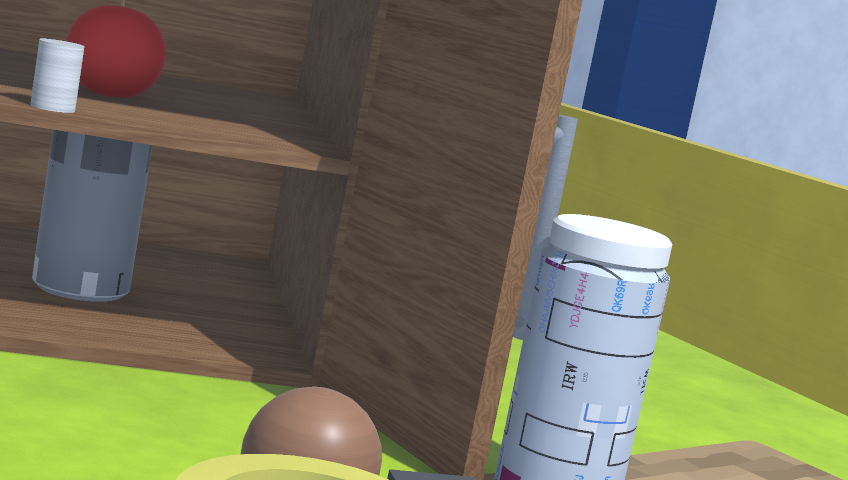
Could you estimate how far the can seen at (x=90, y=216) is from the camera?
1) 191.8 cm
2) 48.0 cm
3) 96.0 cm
3) 96.0 cm
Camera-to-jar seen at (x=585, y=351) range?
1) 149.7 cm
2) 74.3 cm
2) 74.3 cm
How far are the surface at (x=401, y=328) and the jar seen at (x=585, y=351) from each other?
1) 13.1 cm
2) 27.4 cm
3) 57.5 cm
1) 13.1 cm
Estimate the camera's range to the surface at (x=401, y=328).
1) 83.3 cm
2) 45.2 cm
1) 83.3 cm
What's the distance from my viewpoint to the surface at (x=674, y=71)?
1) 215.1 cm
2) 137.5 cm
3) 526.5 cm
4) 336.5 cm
4) 336.5 cm
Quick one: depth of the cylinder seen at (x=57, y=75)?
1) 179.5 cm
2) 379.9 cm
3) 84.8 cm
3) 84.8 cm
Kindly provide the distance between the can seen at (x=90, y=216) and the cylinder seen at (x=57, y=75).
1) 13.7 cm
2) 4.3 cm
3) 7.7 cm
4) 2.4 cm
1) 13.7 cm
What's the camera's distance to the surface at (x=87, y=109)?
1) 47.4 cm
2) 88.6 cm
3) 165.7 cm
2) 88.6 cm
